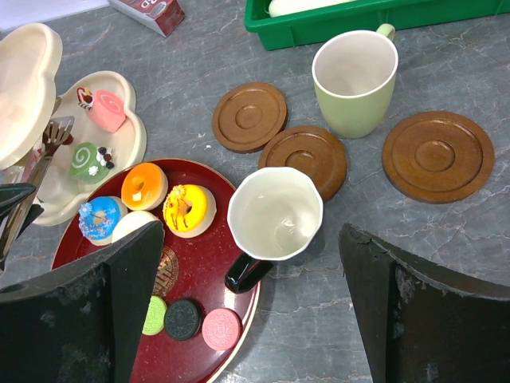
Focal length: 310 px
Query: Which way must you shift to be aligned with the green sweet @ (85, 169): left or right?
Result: left
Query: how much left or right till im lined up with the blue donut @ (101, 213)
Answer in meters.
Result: left by 0.204 meters
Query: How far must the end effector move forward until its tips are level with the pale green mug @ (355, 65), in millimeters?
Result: 251 millimeters
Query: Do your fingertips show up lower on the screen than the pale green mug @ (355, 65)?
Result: yes
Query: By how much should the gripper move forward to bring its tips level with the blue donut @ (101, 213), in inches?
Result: 6.6 inches
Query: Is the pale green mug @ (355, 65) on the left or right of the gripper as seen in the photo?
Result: right
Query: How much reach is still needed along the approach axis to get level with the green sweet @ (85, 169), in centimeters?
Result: 23.7 centimeters
